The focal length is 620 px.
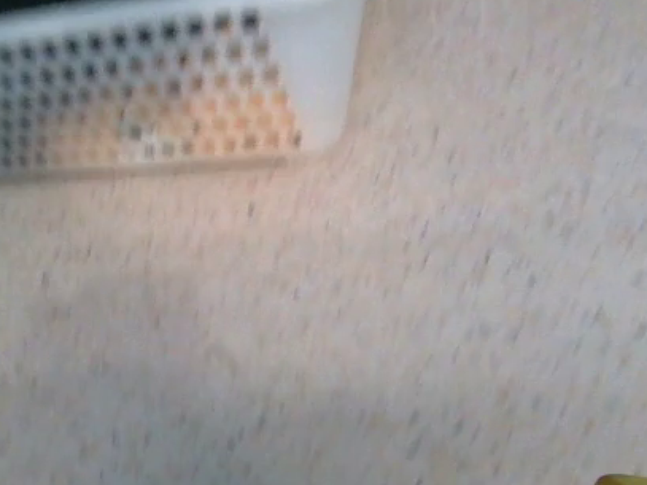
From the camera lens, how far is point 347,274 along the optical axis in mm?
256

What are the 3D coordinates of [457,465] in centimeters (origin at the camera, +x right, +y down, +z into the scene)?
(4.2, 7.0, 19.6)

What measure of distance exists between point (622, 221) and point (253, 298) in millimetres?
147

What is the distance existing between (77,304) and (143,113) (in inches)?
3.69

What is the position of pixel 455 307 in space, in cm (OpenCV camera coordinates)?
(4.9, 2.5, 23.6)

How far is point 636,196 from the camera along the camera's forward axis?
0.258 meters

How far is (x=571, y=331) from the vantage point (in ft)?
0.727

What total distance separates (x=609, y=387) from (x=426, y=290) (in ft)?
0.232

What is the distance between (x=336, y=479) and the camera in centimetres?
19.8

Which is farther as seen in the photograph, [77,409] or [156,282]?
[156,282]

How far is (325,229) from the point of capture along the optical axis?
0.275 meters

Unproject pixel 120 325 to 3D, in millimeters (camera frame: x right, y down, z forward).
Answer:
(-87, 35, 257)

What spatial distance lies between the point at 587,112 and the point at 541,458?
0.171 m

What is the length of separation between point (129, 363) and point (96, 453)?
0.039 metres

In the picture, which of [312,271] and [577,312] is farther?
[312,271]

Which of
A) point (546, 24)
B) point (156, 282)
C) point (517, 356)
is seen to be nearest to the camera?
point (517, 356)

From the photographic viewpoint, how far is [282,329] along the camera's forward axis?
242 millimetres

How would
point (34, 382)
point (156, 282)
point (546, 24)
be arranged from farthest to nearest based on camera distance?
1. point (546, 24)
2. point (156, 282)
3. point (34, 382)

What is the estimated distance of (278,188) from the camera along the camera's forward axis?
299 mm

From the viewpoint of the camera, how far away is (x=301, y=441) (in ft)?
0.686

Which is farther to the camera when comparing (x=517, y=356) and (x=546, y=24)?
(x=546, y=24)

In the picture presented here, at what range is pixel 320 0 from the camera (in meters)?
0.210

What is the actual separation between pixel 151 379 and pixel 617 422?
163 mm
